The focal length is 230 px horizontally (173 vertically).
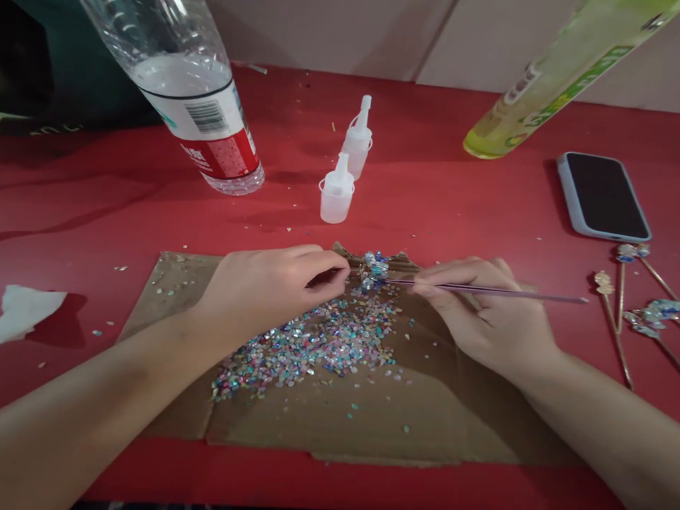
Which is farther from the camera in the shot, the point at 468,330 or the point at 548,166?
the point at 548,166

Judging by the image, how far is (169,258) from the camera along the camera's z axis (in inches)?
8.07

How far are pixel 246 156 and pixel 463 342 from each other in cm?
26.6

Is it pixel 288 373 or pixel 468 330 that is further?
pixel 288 373

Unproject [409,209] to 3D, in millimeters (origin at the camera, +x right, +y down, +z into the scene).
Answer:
(79, -69, 265)

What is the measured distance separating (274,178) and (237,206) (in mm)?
67

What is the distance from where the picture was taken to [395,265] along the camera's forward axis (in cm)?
22.6

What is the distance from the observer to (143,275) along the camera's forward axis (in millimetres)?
200

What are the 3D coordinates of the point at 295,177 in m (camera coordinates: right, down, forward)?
(-0.056, -0.128, 0.279)

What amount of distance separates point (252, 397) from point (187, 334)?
0.086 m

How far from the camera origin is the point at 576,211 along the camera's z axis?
0.286 m

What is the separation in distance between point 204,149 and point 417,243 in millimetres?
230

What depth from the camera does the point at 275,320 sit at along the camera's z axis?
15.9 centimetres

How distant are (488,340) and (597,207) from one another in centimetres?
42.5

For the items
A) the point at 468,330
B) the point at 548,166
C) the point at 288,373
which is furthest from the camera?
the point at 548,166

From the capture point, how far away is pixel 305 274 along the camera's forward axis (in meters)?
0.155

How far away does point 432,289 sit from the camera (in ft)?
0.520

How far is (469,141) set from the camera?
31.3 centimetres

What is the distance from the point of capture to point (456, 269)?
0.149 m

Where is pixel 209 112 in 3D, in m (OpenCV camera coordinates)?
(-0.090, -0.129, 0.152)

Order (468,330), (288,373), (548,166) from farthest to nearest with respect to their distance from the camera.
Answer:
(548,166), (288,373), (468,330)

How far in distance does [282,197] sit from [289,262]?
151mm
